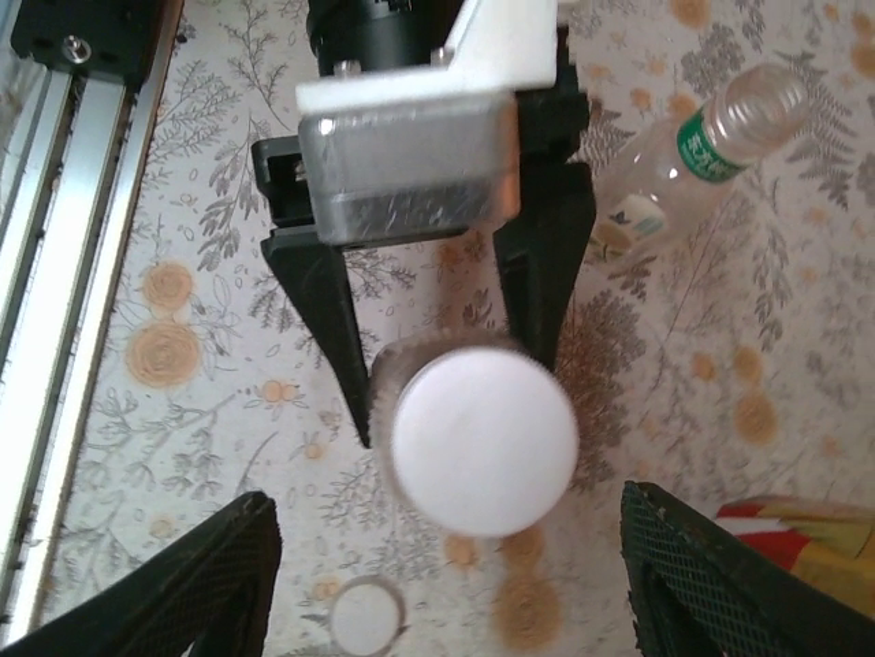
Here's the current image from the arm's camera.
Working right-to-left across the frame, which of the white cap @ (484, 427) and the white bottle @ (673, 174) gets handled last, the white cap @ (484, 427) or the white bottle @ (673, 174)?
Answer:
the white cap
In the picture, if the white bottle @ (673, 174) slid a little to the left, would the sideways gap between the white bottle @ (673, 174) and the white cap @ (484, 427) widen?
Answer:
no
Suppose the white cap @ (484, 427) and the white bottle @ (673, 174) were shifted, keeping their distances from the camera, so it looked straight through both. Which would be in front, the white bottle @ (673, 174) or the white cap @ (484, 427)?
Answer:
the white cap
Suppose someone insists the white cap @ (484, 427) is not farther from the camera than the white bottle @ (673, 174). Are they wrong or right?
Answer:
right
